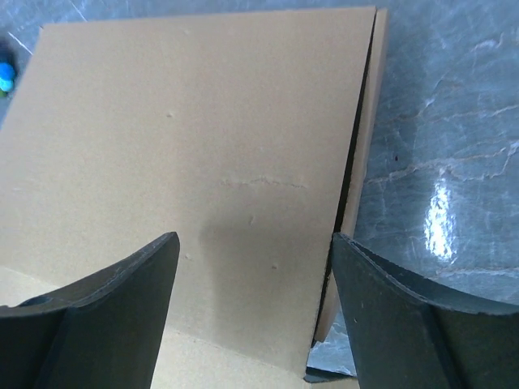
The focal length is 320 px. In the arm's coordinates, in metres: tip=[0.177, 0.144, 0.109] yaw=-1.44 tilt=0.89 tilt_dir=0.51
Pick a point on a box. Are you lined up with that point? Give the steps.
Box: pixel (213, 129)
Going straight down, the gripper lands at: (254, 239)
Gap right in the image ≈ -0.030 m
Gap up in the image ≈ 0.055 m
Image right, in the arm's axes = (cos(yaw), sin(yaw)) = (cos(-1.44), sin(-1.44)) = (0.130, -0.991)
Image up, in the arm's axes = (-sin(yaw), cos(yaw)) = (0.991, 0.130)
Move = gap right × image right + gap up × image up = -0.030 × (0.130, -0.991) + 0.055 × (0.991, 0.130) = (0.051, 0.037) m
New position = tip + move = (0.177, 0.144) + (0.051, 0.037) = (0.228, 0.181) m
Length of the move = √(0.051² + 0.037²) = 0.063 m
Lined up (within 0.02 m)? 0.063 ≥ 0.02, so no
